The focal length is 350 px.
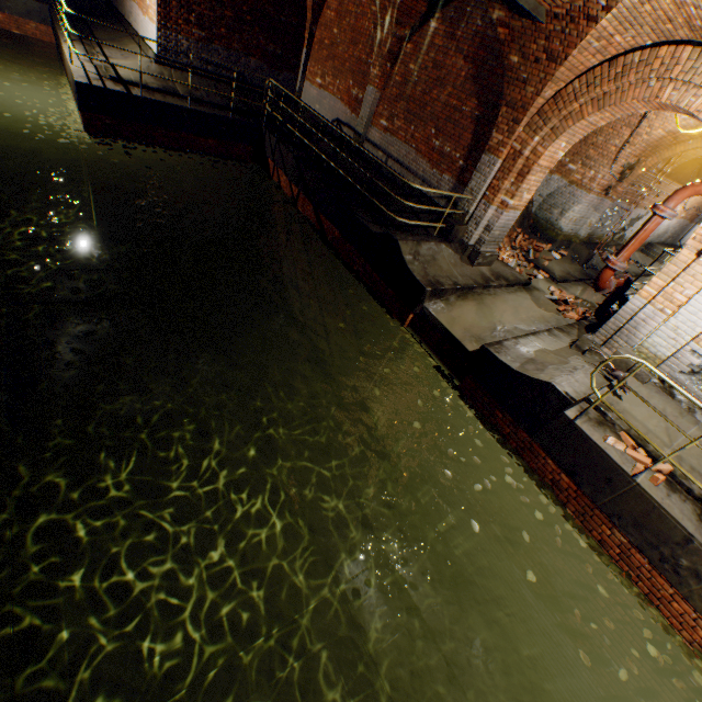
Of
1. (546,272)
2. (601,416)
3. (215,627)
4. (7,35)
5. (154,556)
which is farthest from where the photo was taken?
(7,35)

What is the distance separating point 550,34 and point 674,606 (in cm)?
899

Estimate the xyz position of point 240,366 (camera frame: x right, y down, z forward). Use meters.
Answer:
(-3.34, 0.48, 10.65)

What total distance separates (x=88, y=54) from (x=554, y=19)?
13.2 metres

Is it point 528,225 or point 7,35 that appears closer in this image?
point 528,225

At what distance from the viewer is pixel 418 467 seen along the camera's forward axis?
833 centimetres

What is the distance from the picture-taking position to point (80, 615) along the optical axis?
590 centimetres

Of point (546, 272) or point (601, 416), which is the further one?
point (546, 272)

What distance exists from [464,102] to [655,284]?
19.4 ft

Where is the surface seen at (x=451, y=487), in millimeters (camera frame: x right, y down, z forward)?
(2175, 2959, 7605)

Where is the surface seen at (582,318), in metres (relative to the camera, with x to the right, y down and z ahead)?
(6.15, -0.86, 9.30)

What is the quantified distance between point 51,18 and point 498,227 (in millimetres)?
19627

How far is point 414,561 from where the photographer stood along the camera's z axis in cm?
783

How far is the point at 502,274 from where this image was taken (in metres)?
9.38

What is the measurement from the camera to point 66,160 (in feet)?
48.6

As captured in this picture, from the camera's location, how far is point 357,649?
22.1ft

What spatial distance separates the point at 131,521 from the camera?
7145 millimetres

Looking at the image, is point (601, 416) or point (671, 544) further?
point (601, 416)

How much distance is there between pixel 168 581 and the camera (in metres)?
6.66

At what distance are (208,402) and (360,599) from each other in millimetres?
5975

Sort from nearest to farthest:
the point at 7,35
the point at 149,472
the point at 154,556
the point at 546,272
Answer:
the point at 154,556 < the point at 149,472 < the point at 546,272 < the point at 7,35

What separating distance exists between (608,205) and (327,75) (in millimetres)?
10601

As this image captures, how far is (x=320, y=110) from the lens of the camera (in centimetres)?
1289
